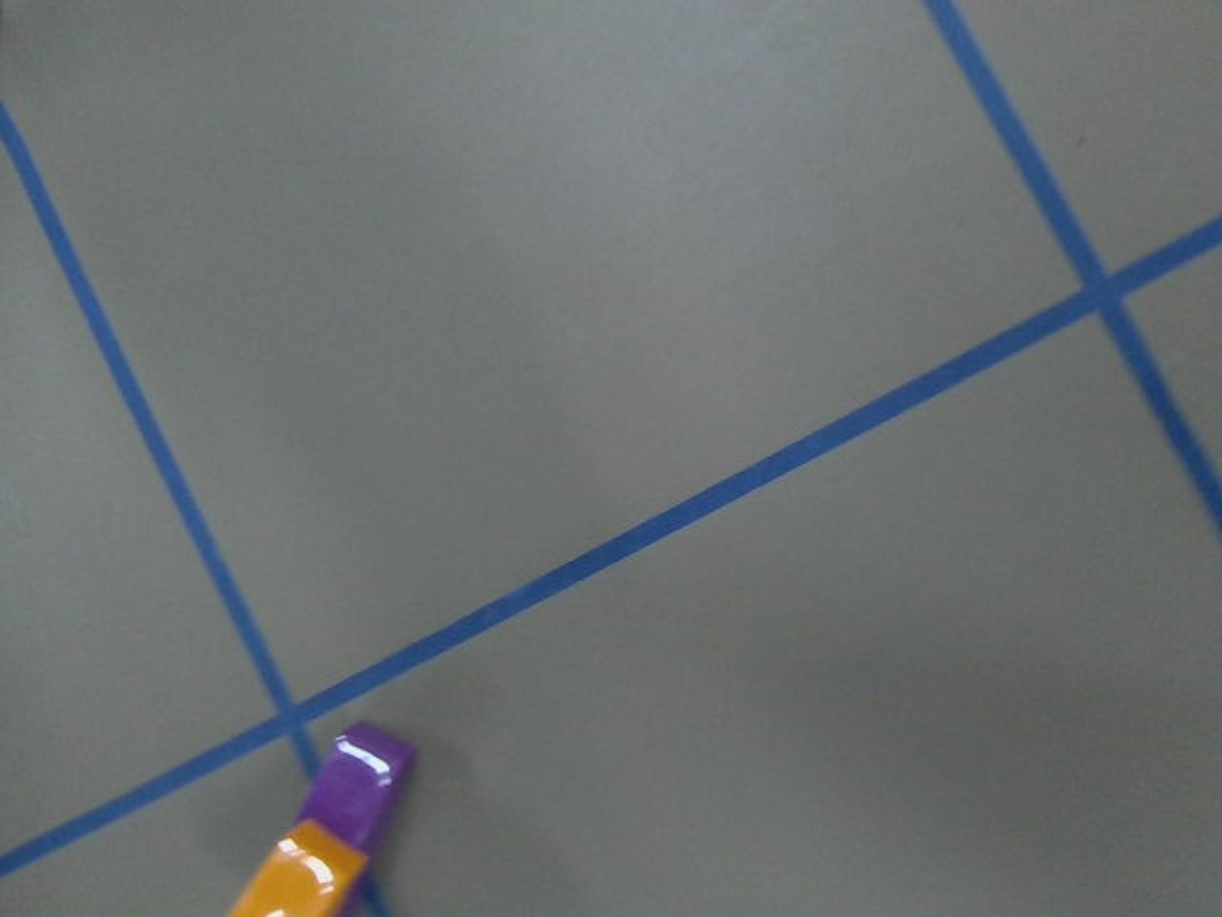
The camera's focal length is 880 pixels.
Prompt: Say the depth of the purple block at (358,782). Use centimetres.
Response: 38.0 cm

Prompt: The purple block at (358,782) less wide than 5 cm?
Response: yes

